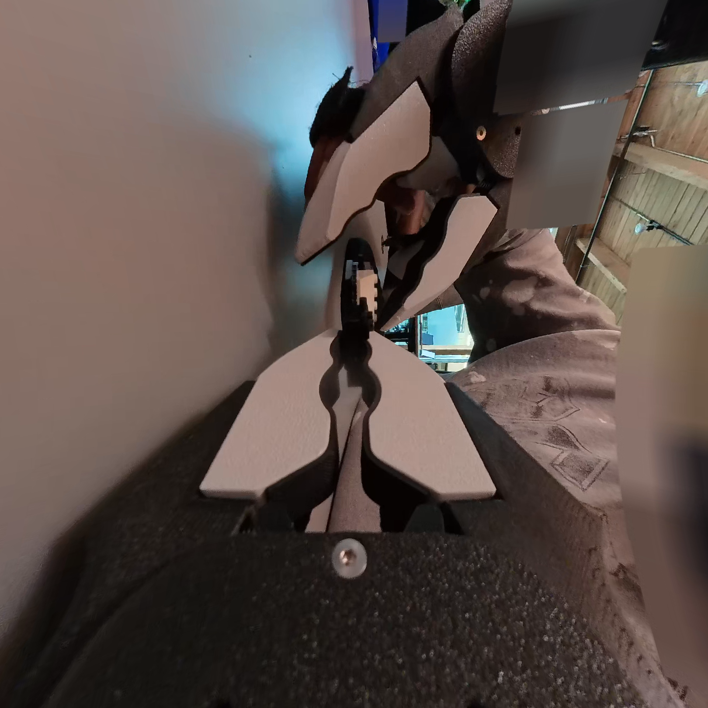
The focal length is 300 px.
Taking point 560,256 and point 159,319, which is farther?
point 560,256

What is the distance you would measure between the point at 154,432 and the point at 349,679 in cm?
8.1

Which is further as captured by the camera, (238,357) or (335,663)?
(238,357)

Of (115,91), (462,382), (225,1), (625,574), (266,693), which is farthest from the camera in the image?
(462,382)

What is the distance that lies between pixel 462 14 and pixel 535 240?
0.28 metres

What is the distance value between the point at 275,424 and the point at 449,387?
5.3 cm

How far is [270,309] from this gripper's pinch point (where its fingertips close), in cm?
4.7

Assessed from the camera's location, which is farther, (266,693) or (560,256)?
(560,256)

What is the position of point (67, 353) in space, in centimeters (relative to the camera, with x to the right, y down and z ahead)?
(-6.5, 0.0, 6.8)

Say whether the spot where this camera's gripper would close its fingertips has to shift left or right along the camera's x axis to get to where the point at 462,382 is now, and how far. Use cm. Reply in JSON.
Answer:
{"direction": "right", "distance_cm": 11.7}

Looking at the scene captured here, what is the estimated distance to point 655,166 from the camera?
10.017 feet

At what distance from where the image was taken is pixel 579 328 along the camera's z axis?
347 millimetres

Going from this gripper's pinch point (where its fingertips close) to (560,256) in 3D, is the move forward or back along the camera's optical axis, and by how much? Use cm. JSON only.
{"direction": "forward", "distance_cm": 22.7}

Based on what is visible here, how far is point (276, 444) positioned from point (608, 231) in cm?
559.1

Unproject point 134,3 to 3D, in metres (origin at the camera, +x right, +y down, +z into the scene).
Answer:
(-0.061, -0.098, 0.083)

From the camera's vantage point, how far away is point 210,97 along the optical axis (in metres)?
0.11

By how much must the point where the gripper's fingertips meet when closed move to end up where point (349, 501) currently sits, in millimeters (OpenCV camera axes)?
(-3, 133, 106)

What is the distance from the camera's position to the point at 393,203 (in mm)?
198

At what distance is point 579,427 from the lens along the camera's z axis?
0.846 feet

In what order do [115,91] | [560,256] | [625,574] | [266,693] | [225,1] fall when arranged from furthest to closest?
[560,256], [625,574], [225,1], [115,91], [266,693]

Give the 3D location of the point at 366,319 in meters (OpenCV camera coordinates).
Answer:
(0.005, -0.014, 0.119)

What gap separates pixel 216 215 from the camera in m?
0.12

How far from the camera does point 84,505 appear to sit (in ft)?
0.23

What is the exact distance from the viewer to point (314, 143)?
156 millimetres

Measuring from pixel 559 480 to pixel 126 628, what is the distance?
10.60 inches

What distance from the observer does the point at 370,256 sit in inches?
6.42

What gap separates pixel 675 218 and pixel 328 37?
4.58 metres
